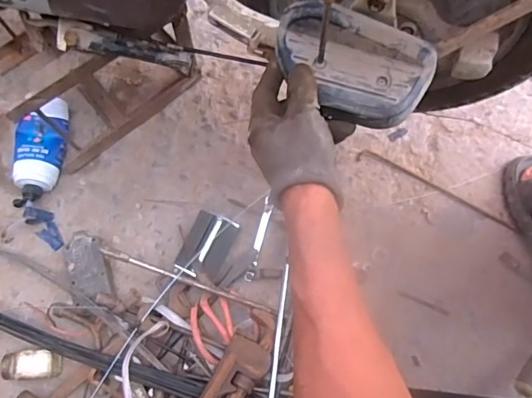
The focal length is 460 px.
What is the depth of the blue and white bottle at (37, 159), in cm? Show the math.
Edge pixels: (61, 98), (16, 206)
True span ≈ 19.7 cm
Span in the image = √((61 − 16)² + (206 − 98)²) = 117 px
Distance = focal length × true span ÷ span in the image = 460 × 19.7 ÷ 117 = 77.5 cm
